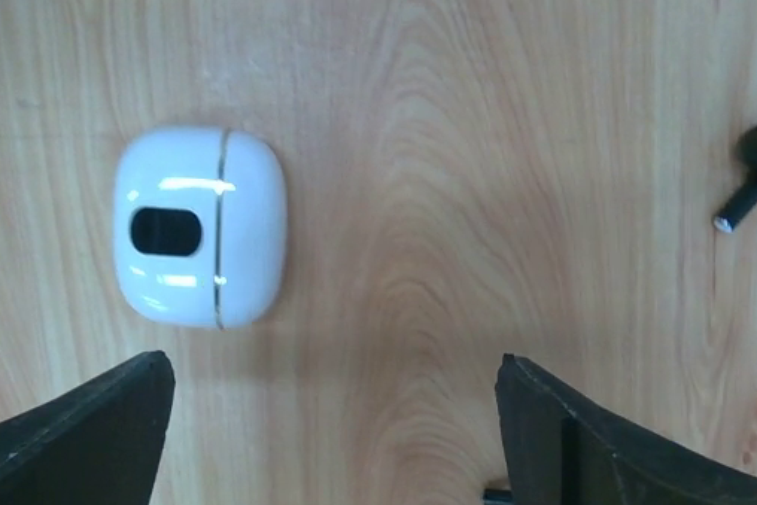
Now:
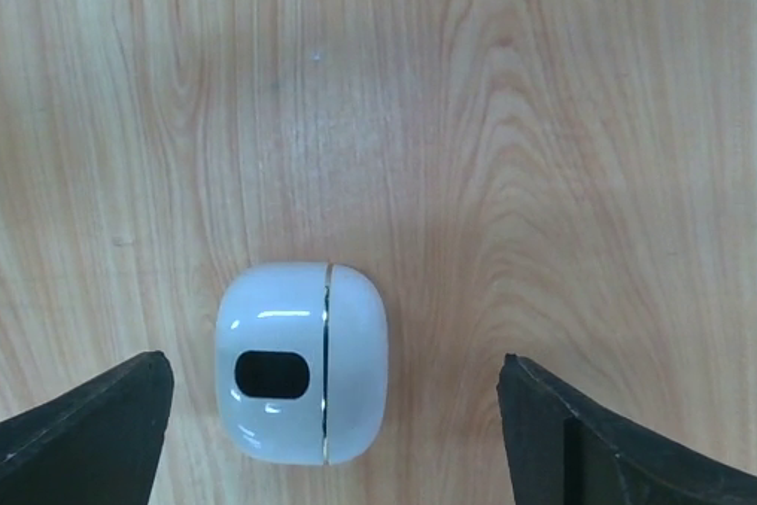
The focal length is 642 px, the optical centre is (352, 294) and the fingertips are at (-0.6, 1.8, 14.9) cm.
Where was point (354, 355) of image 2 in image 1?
[250, 219]
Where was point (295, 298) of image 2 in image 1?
[193, 163]
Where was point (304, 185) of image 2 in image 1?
[211, 52]
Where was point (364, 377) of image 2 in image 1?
[259, 241]
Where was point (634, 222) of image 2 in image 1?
[534, 108]
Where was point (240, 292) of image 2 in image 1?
[138, 155]
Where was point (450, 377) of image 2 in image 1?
[351, 253]
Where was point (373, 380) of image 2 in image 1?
[269, 244]
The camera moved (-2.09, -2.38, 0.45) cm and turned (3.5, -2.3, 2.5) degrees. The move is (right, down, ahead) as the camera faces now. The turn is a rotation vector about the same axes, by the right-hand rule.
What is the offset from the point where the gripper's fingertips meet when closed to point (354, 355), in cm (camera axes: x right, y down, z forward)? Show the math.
In image 1: (250, 219)
Lens distortion: small
Without the rotation = (250, 219) rotated by (-3.5, 2.3, -2.5) degrees = (274, 263)
Shift in y = 263 - 355 = -92 px
Pixels from centre = 263 - 294 = -31 px
Depth = (focal length * move down - pixels from centre * move ahead) / shift = (642 * (-2.38) - (-31) * 0.45) / (-92) = (-1527.96 - (-13.95)) / (-92) = -1514.01 / (-92) = 16.5 cm
Right of the camera = (x - centre x) * depth / focal length = (354 - 352) * 16.5 / 642 = 0.1 cm
Down from the camera = (y - centre y) * depth / focal length = (355 - 294) * 16.5 / 642 = 1.6 cm
Offset = (right, down, depth) - fingertips = (0.1, 1.6, 16.5) - (-0.6, 1.8, 14.9) = (0.7, -0.2, 1.6) cm
Between the fingers? maybe
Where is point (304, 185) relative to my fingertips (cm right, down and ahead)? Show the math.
In image 1: (211, 52)
Lens distortion: small
Without the rotation = (211, 52) rotated by (-3.5, 2.3, -2.5) degrees = (231, 103)
Shift in y = 103 - 185 = -82 px
Pixels from centre = 103 - 294 = -191 px
Depth = (focal length * move down - pixels from centre * move ahead) / shift = (642 * (-2.38) - (-191) * 0.45) / (-82) = (-1527.96 - (-85.95)) / (-82) = -1442.01 / (-82) = 17.6 cm
Right of the camera = (x - centre x) * depth / focal length = (304 - 352) * 17.6 / 642 = -1.3 cm
Down from the camera = (y - centre y) * depth / focal length = (185 - 294) * 17.6 / 642 = -3.0 cm
Offset = (right, down, depth) - fingertips = (-1.3, -3.0, 17.6) - (-0.6, 1.8, 14.9) = (-0.7, -4.8, 2.7) cm
Between the fingers? no
